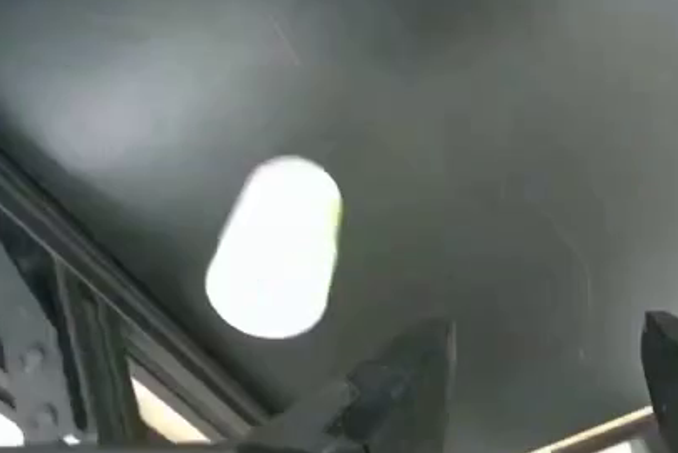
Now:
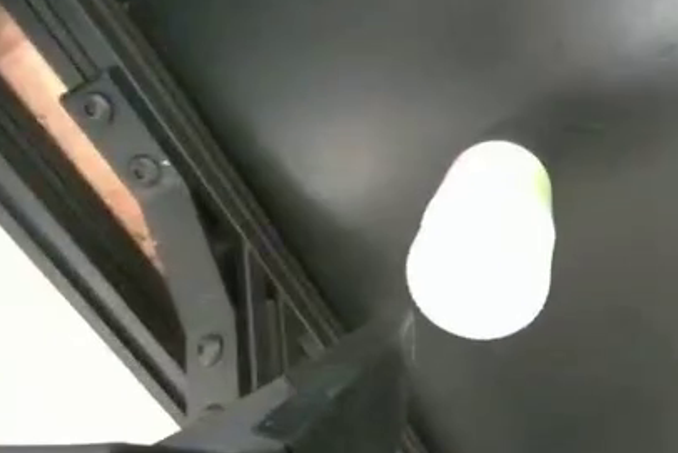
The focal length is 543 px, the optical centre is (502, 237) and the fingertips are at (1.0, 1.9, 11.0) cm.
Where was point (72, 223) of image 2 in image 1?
out of view
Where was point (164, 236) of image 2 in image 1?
out of view
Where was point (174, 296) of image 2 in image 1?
out of view
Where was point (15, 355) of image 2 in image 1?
out of view
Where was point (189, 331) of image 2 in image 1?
[5, 339]
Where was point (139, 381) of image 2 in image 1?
out of view
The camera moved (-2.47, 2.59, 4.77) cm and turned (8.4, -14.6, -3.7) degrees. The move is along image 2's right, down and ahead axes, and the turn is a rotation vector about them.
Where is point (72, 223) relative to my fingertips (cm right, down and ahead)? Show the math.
Match in image 1: out of view, so can't triangulate
Estimated depth ≈ 17.9 cm
Right of the camera ≈ -14.4 cm
Down from the camera ≈ -0.5 cm
Offset = (right, down, depth) - fingertips = (-14.4, -0.5, 17.9) - (1.0, 1.9, 11.0) = (-15.4, -2.4, 6.9) cm
If I closed now, would that point be between the fingertips? no
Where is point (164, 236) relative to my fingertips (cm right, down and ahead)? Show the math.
Match in image 1: out of view, so can't triangulate
Estimated depth ≈ 16.9 cm
Right of the camera = (x - centre x) * depth / focal length = (164 - 502) * 16.9 / 543 = -10.5 cm
Down from the camera = (y - centre y) * depth / focal length = (236 - 237) * 16.9 / 543 = 0.0 cm
Offset = (right, down, depth) - fingertips = (-10.5, 0.0, 16.9) - (1.0, 1.9, 11.0) = (-11.5, -1.9, 5.9) cm
If I closed now, would that point be between the fingertips? no
